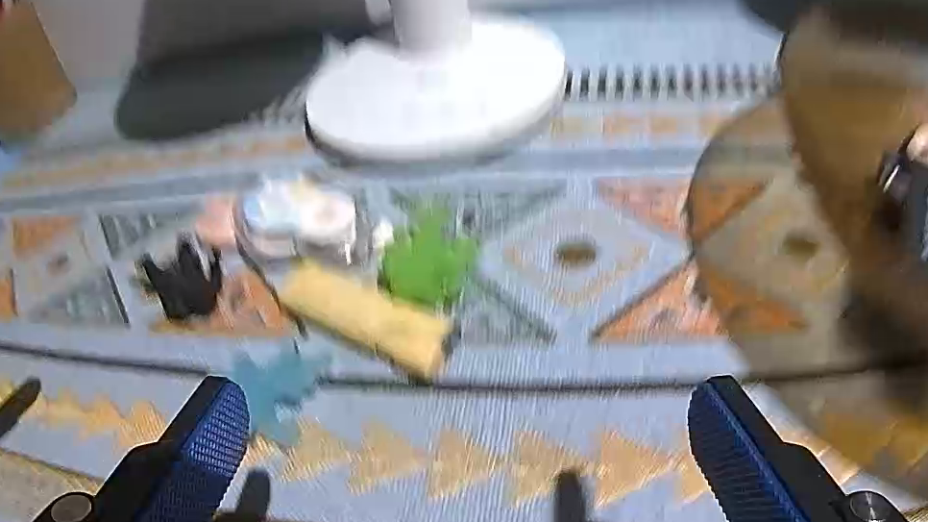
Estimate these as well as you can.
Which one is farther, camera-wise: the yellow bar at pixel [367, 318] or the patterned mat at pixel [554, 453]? The yellow bar
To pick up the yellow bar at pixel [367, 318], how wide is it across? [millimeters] 24 mm
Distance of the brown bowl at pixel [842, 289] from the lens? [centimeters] 20.3 cm
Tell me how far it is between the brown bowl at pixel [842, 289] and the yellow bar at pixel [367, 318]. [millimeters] 190 mm
